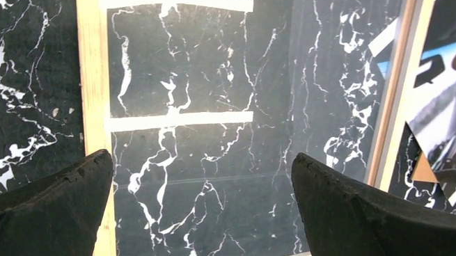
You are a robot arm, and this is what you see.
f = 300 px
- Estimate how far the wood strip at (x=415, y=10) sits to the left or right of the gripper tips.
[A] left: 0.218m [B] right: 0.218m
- [B]
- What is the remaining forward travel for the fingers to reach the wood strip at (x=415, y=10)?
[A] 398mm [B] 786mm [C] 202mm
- [C]
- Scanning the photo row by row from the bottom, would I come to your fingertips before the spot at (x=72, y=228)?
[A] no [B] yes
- [A]
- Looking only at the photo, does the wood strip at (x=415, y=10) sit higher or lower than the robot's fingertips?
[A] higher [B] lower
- [A]
